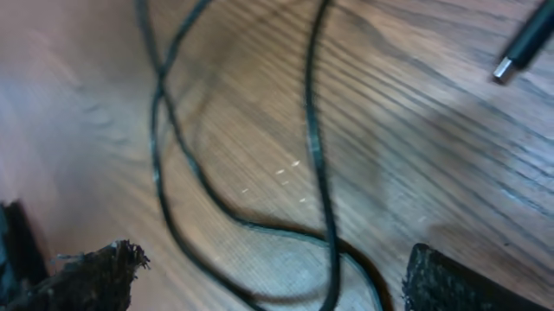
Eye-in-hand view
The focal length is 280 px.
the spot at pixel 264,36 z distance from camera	16.7 cm
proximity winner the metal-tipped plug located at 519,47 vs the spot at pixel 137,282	the metal-tipped plug located at 519,47
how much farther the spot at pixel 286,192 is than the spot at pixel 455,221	4.2 cm
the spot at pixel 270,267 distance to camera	16.0 cm
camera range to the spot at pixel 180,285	19.9 cm
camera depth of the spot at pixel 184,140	20.0 cm
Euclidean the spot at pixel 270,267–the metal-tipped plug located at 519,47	15.0 cm
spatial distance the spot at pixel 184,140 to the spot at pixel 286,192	8.9 cm
